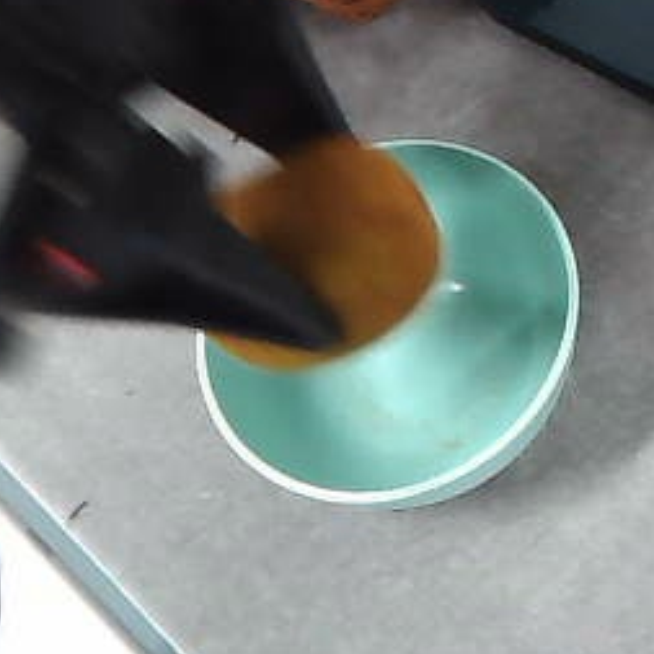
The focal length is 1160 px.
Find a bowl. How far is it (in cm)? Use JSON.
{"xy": [409, 422], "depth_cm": 38.7}
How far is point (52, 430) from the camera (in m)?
0.43
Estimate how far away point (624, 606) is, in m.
0.34
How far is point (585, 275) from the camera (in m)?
0.40
